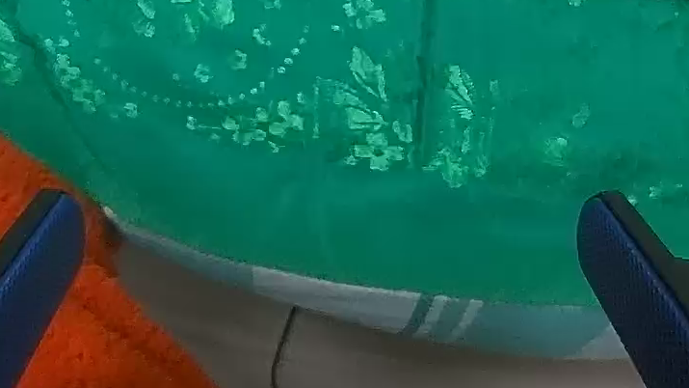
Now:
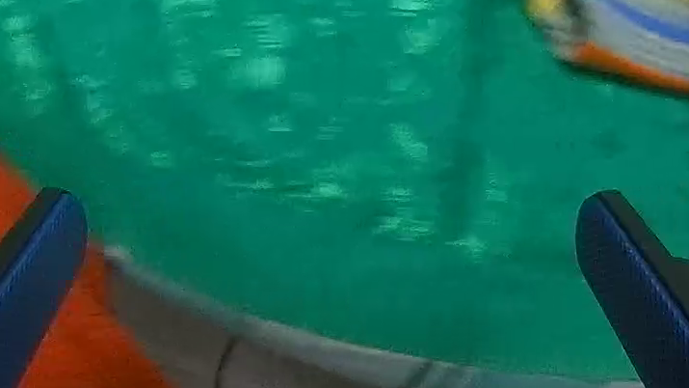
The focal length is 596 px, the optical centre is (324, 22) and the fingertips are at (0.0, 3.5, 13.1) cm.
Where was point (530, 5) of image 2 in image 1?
out of view
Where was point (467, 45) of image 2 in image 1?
out of view
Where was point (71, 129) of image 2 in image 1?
[44, 93]
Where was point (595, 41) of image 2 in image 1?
out of view
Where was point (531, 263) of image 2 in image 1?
[513, 182]
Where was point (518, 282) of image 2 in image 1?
[503, 204]
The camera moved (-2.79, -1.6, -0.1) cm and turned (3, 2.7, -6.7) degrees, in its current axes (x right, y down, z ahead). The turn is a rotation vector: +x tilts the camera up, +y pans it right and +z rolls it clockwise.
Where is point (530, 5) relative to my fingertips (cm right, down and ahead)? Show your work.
In image 1: out of view, so can't triangulate
Depth ≈ 23.1 cm
Right of the camera ≈ 8.3 cm
Down from the camera ≈ -0.7 cm
Offset = (right, down, depth) - fingertips = (8.3, -0.7, 23.1) - (0.0, 3.5, 13.1) = (8.3, -4.2, 10.0) cm
Is that point where the fingertips would close? no
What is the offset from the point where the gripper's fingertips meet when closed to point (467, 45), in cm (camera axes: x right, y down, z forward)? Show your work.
In image 1: out of view, so can't triangulate
Depth ≈ 22.6 cm
Right of the camera = (x - centre x) · depth / focal length = (467 - 324) · 22.6 / 596 = 5.4 cm
Down from the camera = (y - centre y) · depth / focal length = (45 - 22) · 22.6 / 596 = 0.9 cm
Offset = (right, down, depth) - fingertips = (5.4, 0.9, 22.6) - (0.0, 3.5, 13.1) = (5.4, -2.6, 9.5) cm
Is that point where the fingertips would close? no
